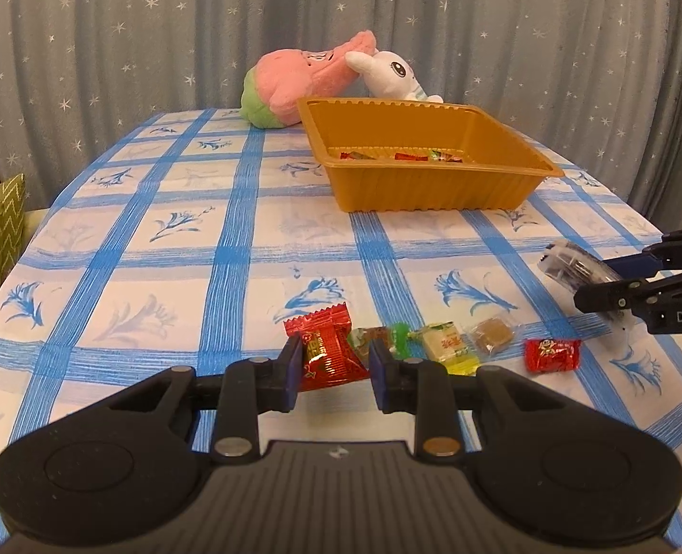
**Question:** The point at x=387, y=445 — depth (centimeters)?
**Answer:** approx. 6.2 cm

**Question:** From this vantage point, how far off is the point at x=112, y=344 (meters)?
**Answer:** approx. 0.188 m

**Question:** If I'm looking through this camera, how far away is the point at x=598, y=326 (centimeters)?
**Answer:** approx. 22.5 cm

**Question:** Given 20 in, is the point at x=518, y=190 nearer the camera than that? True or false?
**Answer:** true

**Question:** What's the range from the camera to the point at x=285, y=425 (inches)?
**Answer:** approx. 6.5 in

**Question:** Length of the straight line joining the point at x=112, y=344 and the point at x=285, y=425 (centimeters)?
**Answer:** approx. 12.2 cm

